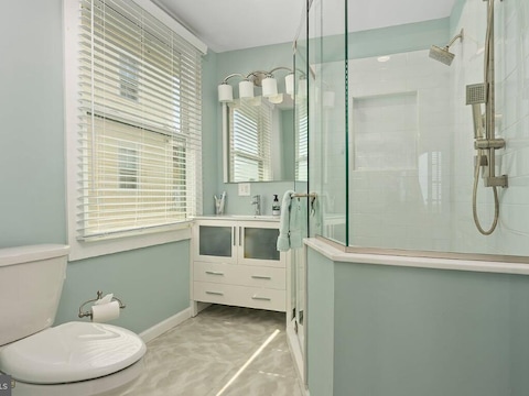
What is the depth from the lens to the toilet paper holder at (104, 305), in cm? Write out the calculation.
Edge pixels: (79, 306), (125, 306)
True size parallel to the image plane ~ 24.2 cm
Apparent size = 125 - 79 = 46 px
Focal length ~ 310 px
Depth = focal length * true size / apparent size = 310 * 24.2 / 46 = 163.1 cm
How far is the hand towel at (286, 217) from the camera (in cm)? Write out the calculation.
Edge pixels: (286, 191), (282, 252)
True size parallel to the image plane ~ 37.4 cm
Apparent size = sqrt((286 - 282)**2 + (252 - 191)**2) = 61 px
Depth = focal length * true size / apparent size = 310 * 37.4 / 61 = 190.1 cm
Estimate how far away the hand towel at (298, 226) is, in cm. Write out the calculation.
Edge pixels: (300, 197), (296, 249)
True size parallel to the image plane ~ 31.7 cm
Apparent size = sqrt((300 - 296)**2 + (249 - 197)**2) = 52 px
Depth = focal length * true size / apparent size = 310 * 31.7 / 52 = 189.0 cm
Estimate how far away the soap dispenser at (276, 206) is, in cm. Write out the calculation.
Edge pixels: (276, 194), (276, 215)
True size parallel to the image plane ~ 18.6 cm
Apparent size = 215 - 194 = 21 px
Depth = focal length * true size / apparent size = 310 * 18.6 / 21 = 274.6 cm
